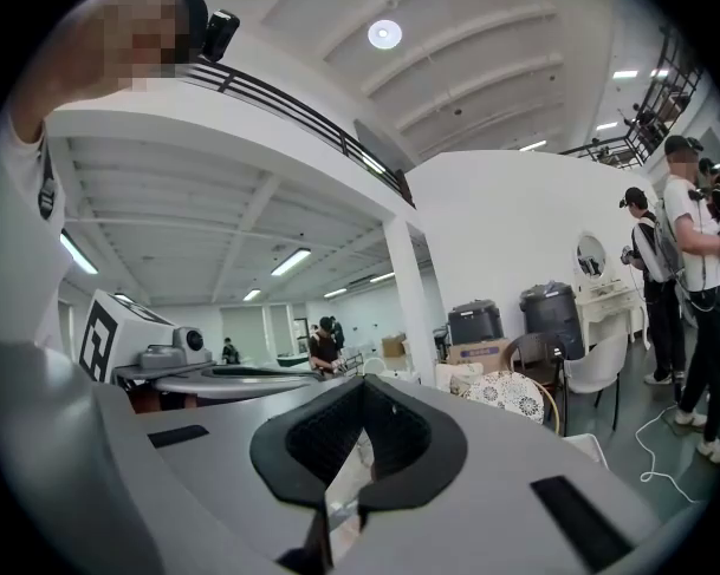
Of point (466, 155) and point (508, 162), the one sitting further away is point (466, 155).
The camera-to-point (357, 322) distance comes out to five hundred fifty centimetres.
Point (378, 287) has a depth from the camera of five hundred fifty-two centimetres.
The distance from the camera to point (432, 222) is two hundred seventy centimetres.
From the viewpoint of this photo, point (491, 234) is two hundred twelve centimetres away.
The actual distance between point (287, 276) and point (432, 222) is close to three hundred forty-one centimetres.
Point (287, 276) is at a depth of four hundred twenty-two centimetres.
